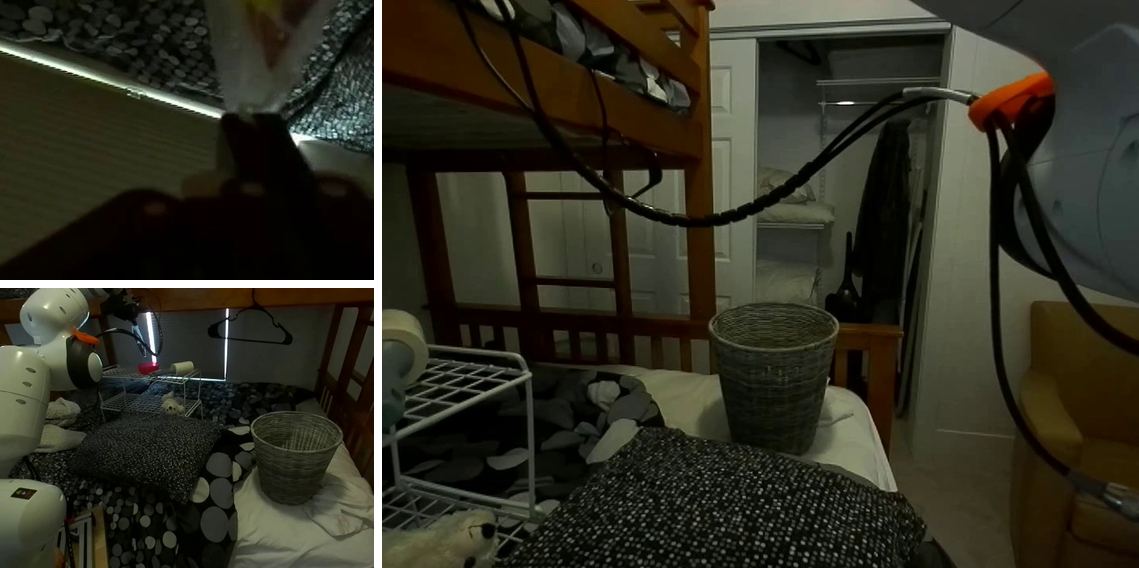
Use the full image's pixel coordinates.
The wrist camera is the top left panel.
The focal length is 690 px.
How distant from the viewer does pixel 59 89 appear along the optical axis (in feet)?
4.44

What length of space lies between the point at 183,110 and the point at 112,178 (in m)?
0.21

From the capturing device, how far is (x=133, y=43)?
1.24 meters

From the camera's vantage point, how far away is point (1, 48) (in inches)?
52.27

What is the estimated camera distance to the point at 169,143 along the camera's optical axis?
1.41 metres

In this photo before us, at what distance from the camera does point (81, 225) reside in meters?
0.12

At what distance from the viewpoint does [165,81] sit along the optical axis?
1.36 meters

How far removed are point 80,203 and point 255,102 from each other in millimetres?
1182

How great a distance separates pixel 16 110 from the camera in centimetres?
131.8

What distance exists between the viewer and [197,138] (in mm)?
1432

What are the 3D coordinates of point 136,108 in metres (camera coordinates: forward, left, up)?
(1.401, 0.105, 0.065)

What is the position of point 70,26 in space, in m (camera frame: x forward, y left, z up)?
(1.223, 0.210, 0.204)

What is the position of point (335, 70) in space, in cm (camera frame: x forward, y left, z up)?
(115.4, -24.0, 11.5)

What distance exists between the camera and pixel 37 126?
1.33 meters
